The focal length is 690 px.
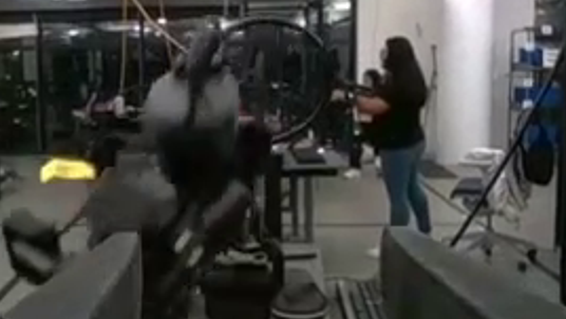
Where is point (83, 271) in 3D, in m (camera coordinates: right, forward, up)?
(-0.026, 0.087, -0.015)

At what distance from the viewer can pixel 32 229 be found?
1.501 feet

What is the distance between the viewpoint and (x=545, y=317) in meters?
0.077

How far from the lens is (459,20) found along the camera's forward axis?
607.6cm

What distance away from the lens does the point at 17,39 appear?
587.5 cm

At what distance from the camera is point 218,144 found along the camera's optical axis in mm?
445

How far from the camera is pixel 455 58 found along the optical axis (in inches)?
240.47

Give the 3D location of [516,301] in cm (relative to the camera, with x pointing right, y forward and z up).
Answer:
(2.6, 8.1, -1.6)

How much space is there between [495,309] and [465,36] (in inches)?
246.99

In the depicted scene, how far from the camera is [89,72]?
596.6 centimetres

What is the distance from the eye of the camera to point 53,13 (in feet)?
19.194

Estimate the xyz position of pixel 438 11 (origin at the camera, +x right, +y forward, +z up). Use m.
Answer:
(1.324, 6.106, 1.290)

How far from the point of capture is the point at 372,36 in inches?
239.73
